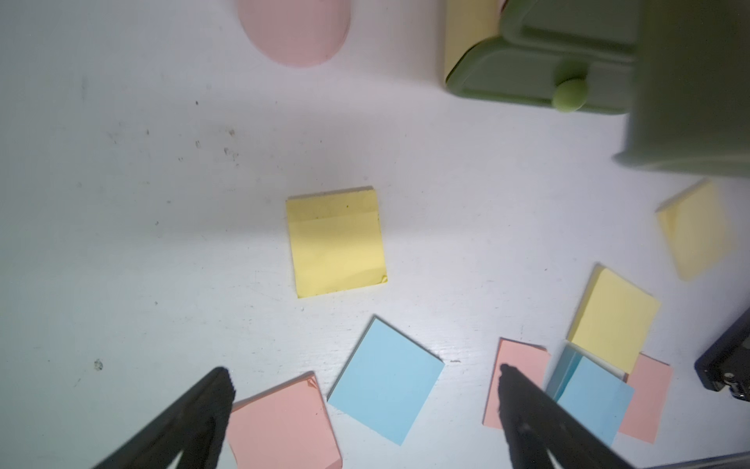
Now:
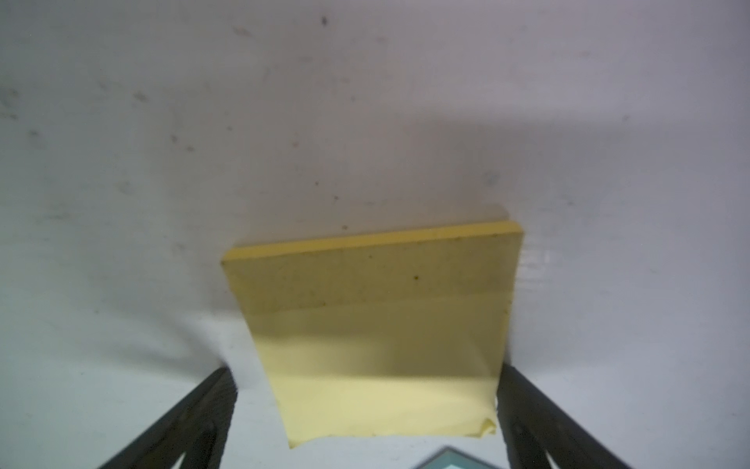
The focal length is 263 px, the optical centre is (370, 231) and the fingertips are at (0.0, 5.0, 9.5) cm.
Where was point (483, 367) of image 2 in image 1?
[377, 241]
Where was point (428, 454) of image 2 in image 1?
[366, 322]
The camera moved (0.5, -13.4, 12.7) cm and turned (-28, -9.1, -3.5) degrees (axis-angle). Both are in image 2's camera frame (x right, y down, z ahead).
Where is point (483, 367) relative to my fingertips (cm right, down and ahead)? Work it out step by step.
Match in image 1: (377, 241)
Lens distortion: small
Corrected for the turn = (377, 241) rotated by (28, 9.1, 3.5) degrees = (427, 104)
Parallax in y = 104 - 367 = -263 px
Pixels from centre = 104 - 231 = -127 px
Depth = (focal length · move down - pixels from centre · move ahead) / parallax = (263 · (-13.4) - (-127) · 12.7) / (-263) = (-3524.2 - (-1612.9)) / (-263) = -1911.3 / (-263) = 7.3 cm
Right of the camera ≈ 3.1 cm
Down from the camera ≈ 3.5 cm
Offset = (right, down, depth) - fingertips = (3.1, 3.5, 7.3) - (0.0, 5.0, 9.5) = (3.1, -1.5, -2.2) cm
Is that point where the fingertips would close? no
